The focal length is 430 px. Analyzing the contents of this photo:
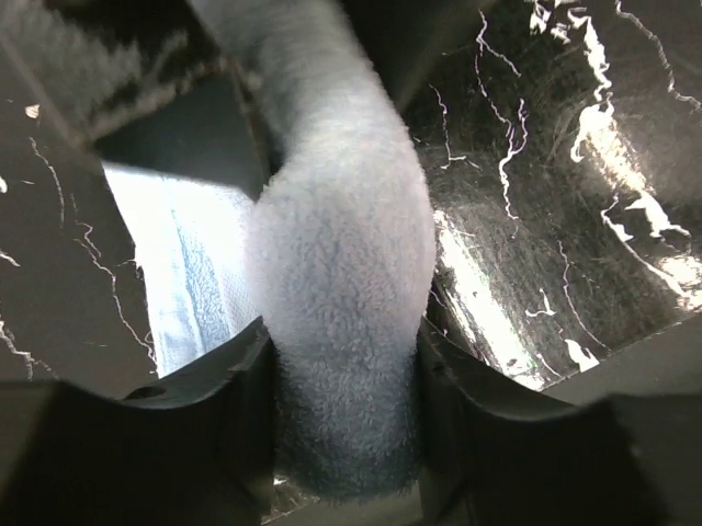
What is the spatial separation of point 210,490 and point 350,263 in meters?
0.055

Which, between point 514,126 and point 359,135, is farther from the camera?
point 514,126

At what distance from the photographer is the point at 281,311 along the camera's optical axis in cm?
10.8

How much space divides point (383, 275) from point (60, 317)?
15.1cm

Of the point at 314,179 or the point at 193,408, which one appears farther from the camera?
the point at 314,179

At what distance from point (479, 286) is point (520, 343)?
26 millimetres

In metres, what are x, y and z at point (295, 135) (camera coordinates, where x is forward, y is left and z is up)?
(0.105, 0.014, 0.032)

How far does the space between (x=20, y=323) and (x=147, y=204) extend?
0.255 feet

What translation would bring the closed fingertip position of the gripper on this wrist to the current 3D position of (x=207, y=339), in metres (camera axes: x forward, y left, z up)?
(0.020, 0.055, -0.009)

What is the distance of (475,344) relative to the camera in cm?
15.9

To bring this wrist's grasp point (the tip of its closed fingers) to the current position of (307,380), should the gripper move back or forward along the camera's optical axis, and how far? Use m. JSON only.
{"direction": "back", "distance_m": 0.040}

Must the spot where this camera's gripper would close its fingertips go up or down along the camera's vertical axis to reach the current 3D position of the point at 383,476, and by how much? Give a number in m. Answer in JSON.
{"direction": "down", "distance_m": 0.034}

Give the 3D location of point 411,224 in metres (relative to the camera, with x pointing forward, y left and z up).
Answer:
(0.106, -0.015, 0.011)

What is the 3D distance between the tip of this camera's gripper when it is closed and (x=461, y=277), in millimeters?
46

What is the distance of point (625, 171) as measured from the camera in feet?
0.496

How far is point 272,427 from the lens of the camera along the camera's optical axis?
0.364 feet

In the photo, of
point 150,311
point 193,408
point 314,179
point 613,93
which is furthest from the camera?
point 150,311

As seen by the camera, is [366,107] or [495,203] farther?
[495,203]

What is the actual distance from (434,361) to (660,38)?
14.4cm

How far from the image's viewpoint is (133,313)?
174 millimetres

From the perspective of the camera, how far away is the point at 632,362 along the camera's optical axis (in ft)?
0.504

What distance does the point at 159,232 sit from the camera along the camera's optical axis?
17.1 centimetres

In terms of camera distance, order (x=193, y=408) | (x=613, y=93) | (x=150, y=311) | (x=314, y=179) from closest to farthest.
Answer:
(x=193, y=408) → (x=314, y=179) → (x=613, y=93) → (x=150, y=311)

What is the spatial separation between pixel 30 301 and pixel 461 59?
200mm

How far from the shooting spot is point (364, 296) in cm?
10.3

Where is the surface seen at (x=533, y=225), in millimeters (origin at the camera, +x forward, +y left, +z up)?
(155, -66, 15)

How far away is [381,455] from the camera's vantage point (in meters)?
0.108
